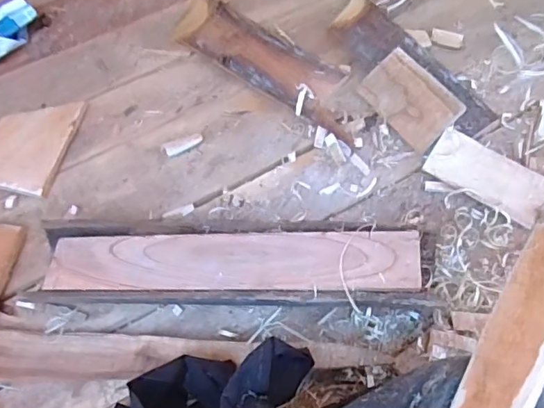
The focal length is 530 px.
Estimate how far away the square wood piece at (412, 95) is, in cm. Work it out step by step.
Edge pixels: (373, 68), (442, 134)
True size ≈ 11.6 cm
Size in the image = √((442 - 373)² + (134 - 68)²) = 95 px
Depth = focal length · true size / size in the image = 530 · 11.6 / 95 = 64.7 cm
